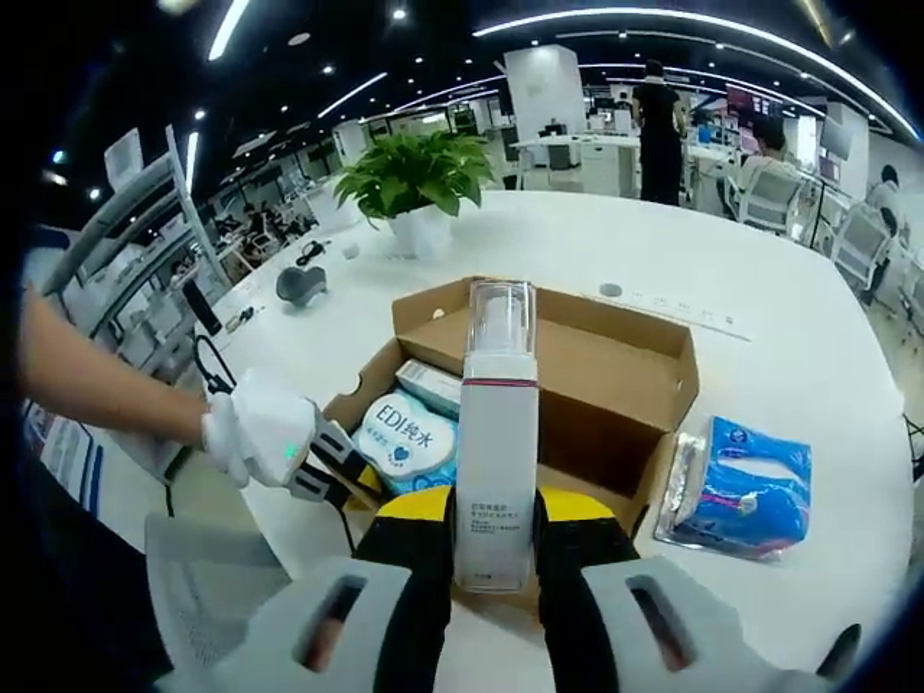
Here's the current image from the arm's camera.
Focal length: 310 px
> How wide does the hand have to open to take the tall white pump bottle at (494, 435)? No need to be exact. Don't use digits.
One inch
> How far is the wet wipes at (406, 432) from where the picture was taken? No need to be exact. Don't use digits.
Eleven inches
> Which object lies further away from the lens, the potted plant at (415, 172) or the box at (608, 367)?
The potted plant
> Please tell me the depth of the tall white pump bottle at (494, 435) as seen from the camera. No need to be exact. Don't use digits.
Four inches
